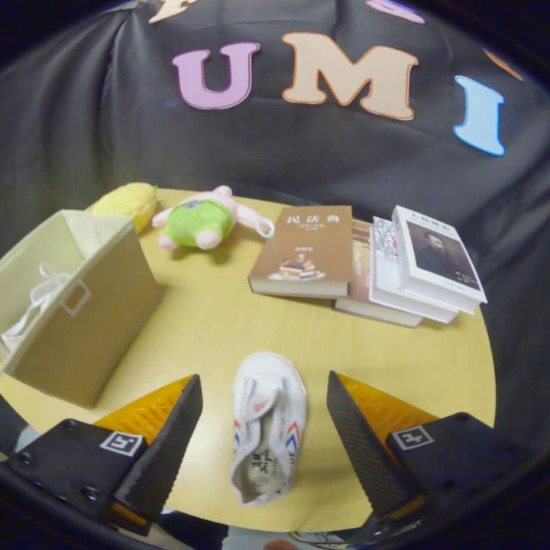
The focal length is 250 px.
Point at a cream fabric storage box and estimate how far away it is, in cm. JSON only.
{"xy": [82, 333], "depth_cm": 23.8}
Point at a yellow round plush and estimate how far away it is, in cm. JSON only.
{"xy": [129, 201], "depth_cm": 50.9}
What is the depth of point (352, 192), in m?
0.67
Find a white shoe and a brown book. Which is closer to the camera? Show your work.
White shoe: pixel (269, 388), depth ≈ 26.8 cm
Brown book: pixel (302, 266), depth ≈ 40.0 cm
Compare the depths: 26.8 < 40.0
Closer: white shoe
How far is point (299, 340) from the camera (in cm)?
36.9
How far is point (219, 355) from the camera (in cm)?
34.6
